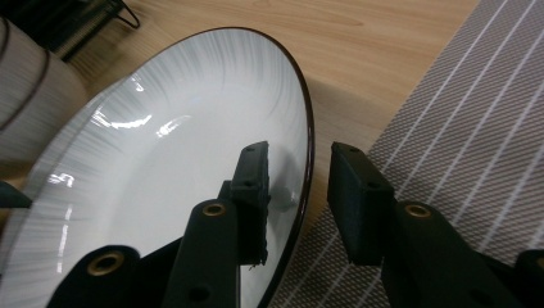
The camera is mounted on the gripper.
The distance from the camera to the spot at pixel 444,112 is 0.15 m.
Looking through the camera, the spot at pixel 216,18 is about 0.27 m away.
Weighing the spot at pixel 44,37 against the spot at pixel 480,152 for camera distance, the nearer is the spot at pixel 480,152.
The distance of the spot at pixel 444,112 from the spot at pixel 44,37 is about 0.36 m.
